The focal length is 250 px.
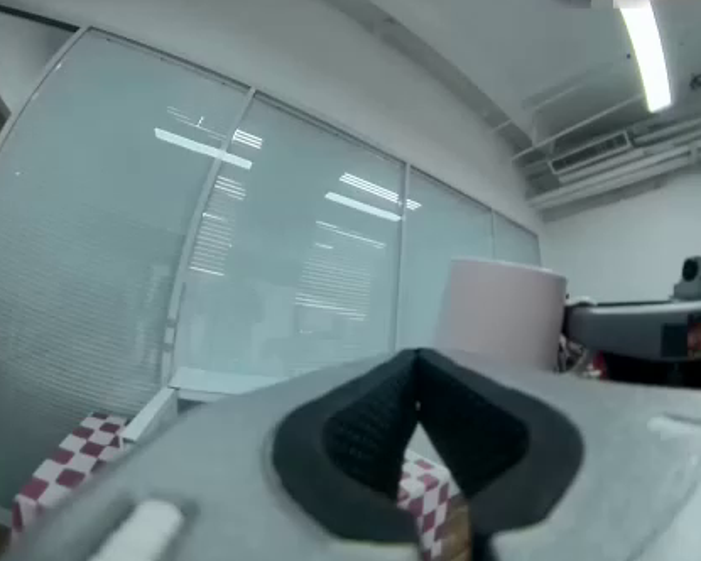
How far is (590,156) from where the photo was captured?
5.892 ft

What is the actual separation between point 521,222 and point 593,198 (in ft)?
4.005

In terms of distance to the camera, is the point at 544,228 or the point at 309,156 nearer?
the point at 309,156

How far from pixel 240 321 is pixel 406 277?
3.425 ft

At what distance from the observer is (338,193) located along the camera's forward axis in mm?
1520

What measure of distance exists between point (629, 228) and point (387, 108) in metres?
3.177

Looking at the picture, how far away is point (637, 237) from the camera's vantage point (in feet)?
5.978

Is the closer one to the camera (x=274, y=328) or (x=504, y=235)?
(x=274, y=328)

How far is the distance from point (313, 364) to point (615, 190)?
3924 mm

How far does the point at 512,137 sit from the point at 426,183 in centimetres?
189.9

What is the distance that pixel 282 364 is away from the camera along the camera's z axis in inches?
52.01

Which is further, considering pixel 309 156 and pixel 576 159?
pixel 576 159

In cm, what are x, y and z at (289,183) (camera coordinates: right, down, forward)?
(-35.9, -53.7, 138.2)

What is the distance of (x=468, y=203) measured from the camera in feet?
6.962

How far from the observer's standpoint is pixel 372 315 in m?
1.573

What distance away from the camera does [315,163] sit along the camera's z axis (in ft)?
4.780

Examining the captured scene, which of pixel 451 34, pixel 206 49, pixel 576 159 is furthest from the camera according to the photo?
pixel 576 159

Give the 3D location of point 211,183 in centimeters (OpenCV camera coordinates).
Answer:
(-71.6, -45.7, 118.6)

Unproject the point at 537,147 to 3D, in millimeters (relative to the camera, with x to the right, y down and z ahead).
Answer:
(2278, -1570, 2295)

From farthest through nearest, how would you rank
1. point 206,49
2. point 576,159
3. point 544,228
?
point 544,228
point 576,159
point 206,49

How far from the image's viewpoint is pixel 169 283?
42.95 inches

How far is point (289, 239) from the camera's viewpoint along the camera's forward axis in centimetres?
137.5

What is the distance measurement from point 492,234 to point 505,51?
5.917ft
